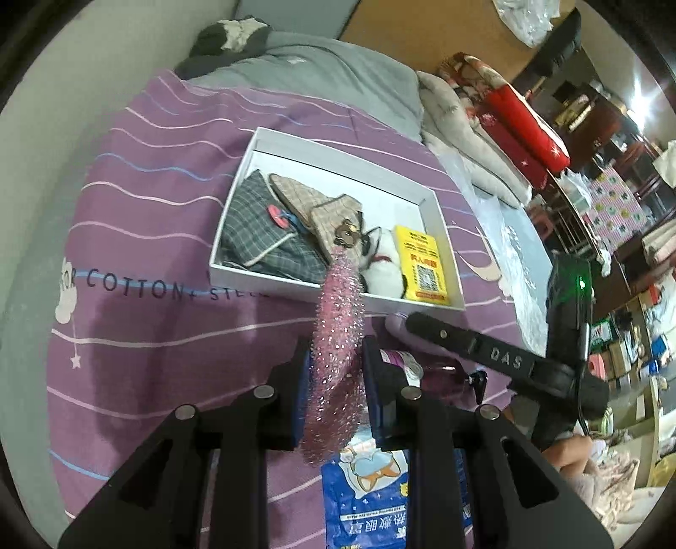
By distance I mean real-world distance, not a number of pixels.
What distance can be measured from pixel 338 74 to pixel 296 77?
0.514ft

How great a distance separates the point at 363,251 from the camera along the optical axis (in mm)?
245

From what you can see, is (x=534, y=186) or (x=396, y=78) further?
(x=534, y=186)

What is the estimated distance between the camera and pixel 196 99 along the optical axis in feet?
0.87

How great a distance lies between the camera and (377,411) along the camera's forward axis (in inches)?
2.69

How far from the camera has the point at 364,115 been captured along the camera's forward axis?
1.336ft

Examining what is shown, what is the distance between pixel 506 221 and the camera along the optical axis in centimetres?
81.0

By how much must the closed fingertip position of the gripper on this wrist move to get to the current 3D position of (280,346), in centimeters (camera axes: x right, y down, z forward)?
(-4.3, 2.0, 7.0)

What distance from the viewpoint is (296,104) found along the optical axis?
330mm

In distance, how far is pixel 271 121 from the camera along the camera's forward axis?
0.30 m

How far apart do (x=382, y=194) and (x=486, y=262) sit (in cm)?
20.6

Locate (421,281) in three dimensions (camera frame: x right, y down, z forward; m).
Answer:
(0.098, 0.004, 0.284)

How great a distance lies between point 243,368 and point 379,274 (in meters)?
0.15

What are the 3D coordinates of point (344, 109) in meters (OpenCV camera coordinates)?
(0.016, -0.292, 0.378)

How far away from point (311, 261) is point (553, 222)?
256.1cm

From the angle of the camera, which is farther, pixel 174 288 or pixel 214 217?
pixel 214 217

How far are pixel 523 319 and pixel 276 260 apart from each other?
0.58 metres

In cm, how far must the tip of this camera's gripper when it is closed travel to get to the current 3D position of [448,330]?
9.8

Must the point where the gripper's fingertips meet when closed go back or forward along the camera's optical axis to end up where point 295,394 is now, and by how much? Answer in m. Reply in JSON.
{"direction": "back", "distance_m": 0.056}

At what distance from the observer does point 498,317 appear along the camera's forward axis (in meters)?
0.32

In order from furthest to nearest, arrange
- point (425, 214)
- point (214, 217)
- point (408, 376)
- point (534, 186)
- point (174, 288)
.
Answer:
point (534, 186) → point (425, 214) → point (214, 217) → point (408, 376) → point (174, 288)

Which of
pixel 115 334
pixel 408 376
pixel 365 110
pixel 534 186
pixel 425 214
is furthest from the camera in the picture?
pixel 534 186

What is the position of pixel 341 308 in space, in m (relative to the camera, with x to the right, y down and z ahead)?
(0.003, 0.012, 0.108)

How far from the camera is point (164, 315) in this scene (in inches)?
6.03

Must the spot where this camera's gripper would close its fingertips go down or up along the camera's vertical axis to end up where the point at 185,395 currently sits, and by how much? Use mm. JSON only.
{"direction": "down", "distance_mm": 44}

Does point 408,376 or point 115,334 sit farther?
point 408,376
